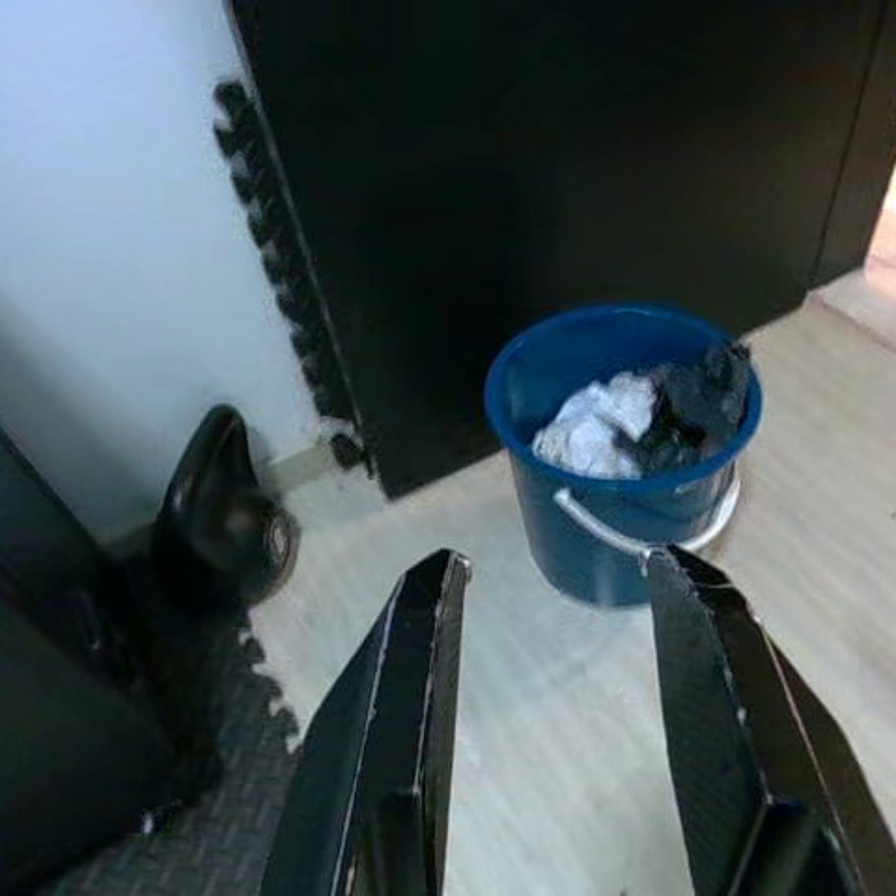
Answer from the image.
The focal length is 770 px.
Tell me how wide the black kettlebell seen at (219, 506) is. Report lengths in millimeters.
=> 160
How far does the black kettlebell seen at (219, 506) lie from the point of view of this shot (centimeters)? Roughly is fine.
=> 91
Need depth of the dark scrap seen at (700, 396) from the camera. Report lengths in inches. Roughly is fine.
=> 34
